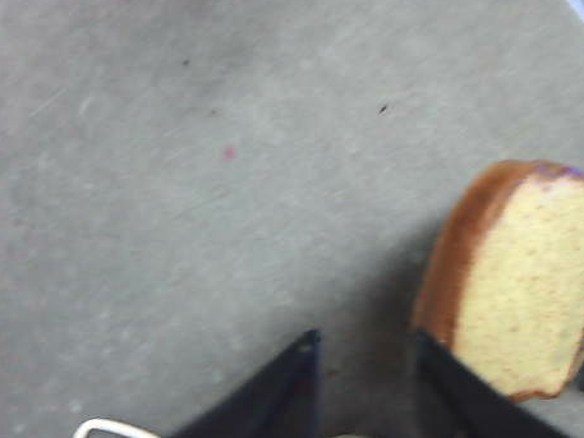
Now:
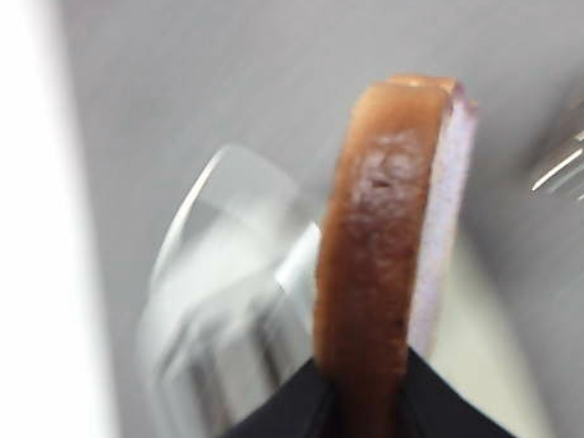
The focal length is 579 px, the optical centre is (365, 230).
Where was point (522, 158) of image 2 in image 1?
hidden
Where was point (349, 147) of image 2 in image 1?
moved
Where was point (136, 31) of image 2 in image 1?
out of view
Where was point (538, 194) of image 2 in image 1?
hidden
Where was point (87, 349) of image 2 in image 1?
out of view
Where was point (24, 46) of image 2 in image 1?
out of view
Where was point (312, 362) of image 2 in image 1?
on the gripper
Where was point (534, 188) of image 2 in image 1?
hidden
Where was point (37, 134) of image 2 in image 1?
out of view
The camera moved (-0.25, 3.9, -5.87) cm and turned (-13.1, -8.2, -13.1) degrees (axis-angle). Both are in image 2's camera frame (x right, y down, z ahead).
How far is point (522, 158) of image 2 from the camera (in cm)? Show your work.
In image 1: hidden, so can't triangulate
Depth by eye ~ 40.7 cm
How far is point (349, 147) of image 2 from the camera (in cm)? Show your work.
In image 1: it moved, so can't triangulate
Depth by eye ~ 9.9 cm
